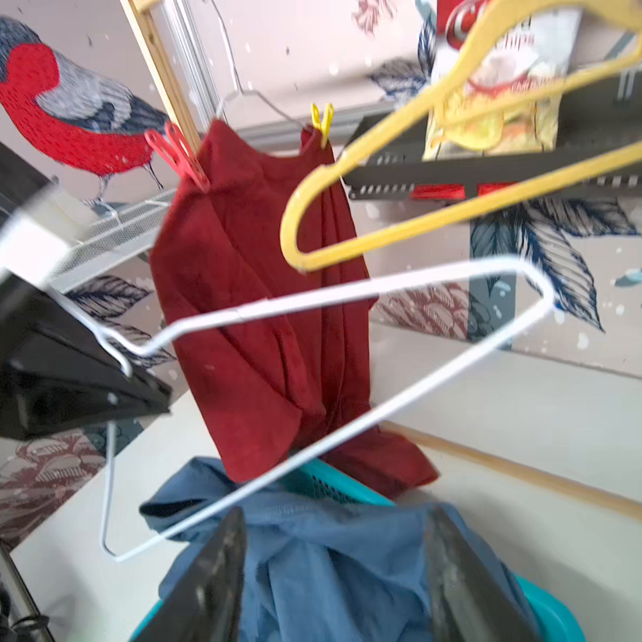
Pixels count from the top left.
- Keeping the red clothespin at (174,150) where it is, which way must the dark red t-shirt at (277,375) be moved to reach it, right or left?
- left
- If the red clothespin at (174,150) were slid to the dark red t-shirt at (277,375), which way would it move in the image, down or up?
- down
